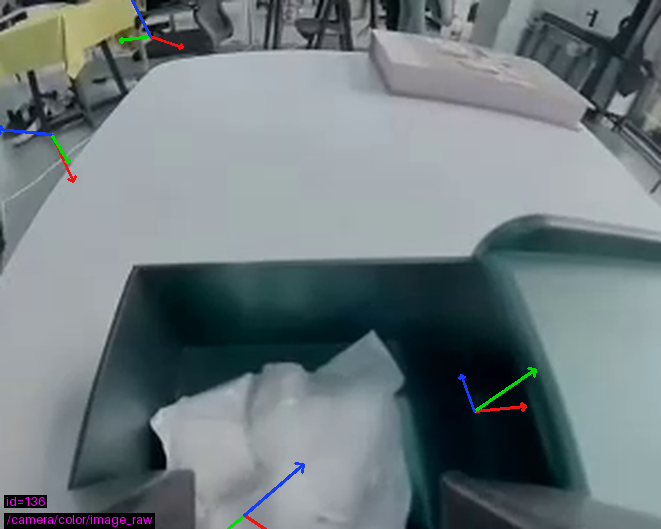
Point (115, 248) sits 19.4 cm from the camera.
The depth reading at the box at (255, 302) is 14.0 cm.
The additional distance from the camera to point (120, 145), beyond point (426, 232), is 4.9 cm.
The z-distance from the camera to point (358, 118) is 32.8 cm.
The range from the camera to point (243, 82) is 37.6 cm.
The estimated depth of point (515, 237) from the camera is 11.5 cm.
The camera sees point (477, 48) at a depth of 46.1 cm.
